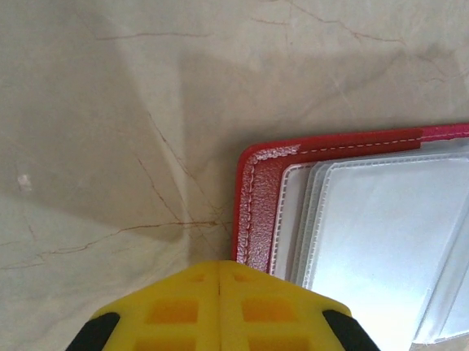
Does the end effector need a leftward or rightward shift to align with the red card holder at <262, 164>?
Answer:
Right.
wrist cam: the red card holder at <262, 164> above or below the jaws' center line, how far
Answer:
Up 3.3 centimeters.
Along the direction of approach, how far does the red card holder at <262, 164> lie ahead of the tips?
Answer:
0.9 centimeters.
